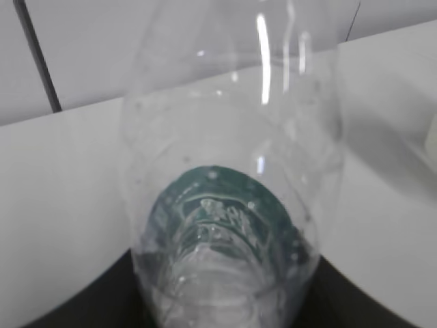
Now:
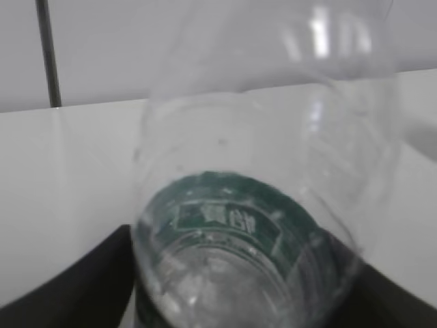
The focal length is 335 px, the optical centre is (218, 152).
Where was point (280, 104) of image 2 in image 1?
[259, 85]
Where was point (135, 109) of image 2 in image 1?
[126, 108]
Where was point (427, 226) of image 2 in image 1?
[366, 204]
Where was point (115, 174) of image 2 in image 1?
[111, 177]
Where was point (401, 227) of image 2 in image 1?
[343, 207]
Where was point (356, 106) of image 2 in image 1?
[332, 79]
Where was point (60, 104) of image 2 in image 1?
[60, 108]
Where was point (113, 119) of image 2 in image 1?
[108, 120]
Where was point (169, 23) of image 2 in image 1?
[147, 26]
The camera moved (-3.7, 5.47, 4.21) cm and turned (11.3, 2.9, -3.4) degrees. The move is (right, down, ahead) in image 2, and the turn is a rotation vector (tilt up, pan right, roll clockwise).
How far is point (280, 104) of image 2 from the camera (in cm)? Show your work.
Same point in image 1: (259, 85)
Lens distortion: small
Corrected for the turn = (259, 85) rotated by (-11.3, -2.9, 3.4) degrees = (243, 154)
Disparity in y = 154 - 104 = 50 px
Pixels from centre = 154 - 152 = 2 px
Depth = (focal length * move down - pixels from centre * move ahead) / disparity = (335 * 5.47 - 2 * 4.21) / 50 = (1832.45 - 8.42) / 50 = 1824.03 / 50 = 36.5 cm
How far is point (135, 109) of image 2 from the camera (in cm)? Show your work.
Same point in image 1: (126, 108)
Lens distortion: small
Corrected for the turn = (126, 108) rotated by (-11.3, -2.9, 3.4) degrees = (109, 168)
Disparity in y = 168 - 109 = 59 px
Pixels from centre = 168 - 152 = 16 px
Depth = (focal length * move down - pixels from centre * move ahead) / disparity = (335 * 5.47 - 16 * 4.21) / 59 = (1832.45 - 67.36) / 59 = 1765.09 / 59 = 29.9 cm
